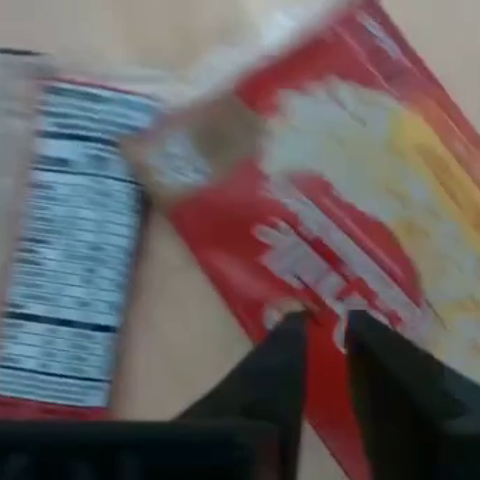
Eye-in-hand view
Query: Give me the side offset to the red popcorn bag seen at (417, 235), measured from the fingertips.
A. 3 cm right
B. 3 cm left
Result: A
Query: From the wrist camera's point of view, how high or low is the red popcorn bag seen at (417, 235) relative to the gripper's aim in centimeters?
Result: 1 cm up
